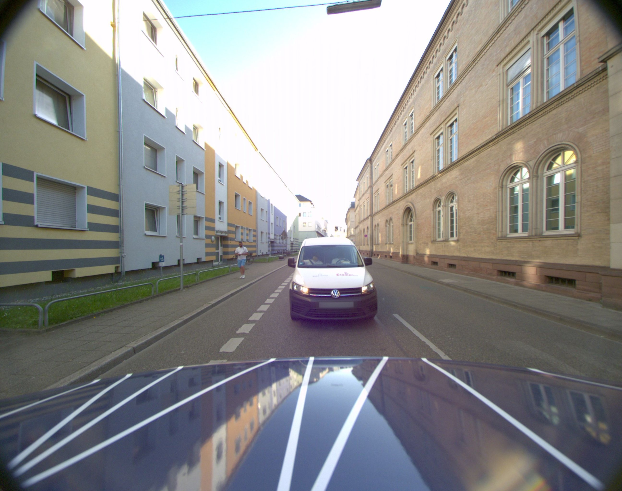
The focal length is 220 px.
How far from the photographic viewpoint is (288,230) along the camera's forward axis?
40574 mm

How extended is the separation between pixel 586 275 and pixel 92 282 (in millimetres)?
14426

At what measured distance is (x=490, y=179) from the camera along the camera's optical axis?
9.19 m

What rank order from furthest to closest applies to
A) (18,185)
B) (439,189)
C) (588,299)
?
1. (439,189)
2. (588,299)
3. (18,185)

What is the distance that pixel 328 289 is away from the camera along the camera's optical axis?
3.99 metres

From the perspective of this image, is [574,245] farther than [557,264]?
No

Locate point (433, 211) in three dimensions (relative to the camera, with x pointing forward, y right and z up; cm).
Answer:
(1393, 776, 230)

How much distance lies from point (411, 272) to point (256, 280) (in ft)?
30.6

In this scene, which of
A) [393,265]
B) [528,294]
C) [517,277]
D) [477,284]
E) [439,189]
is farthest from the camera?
[393,265]

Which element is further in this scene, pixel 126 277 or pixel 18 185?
pixel 126 277

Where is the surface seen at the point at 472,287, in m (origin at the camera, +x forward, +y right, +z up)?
(8.46, 6.21, -1.52)

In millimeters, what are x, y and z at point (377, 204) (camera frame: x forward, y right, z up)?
(28645, 8557, 5642)

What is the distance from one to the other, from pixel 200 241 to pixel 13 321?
8976 mm

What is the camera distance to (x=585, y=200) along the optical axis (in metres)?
5.84

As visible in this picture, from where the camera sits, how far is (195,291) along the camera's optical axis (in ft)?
25.7

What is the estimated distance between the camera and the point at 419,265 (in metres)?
15.7

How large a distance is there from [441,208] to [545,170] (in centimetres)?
625

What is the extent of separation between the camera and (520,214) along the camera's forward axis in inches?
317

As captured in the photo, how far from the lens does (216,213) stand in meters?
15.1

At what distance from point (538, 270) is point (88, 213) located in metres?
14.4

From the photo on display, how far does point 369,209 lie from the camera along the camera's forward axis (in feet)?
103

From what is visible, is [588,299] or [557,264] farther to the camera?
[557,264]

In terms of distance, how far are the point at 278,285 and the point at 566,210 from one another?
9916mm
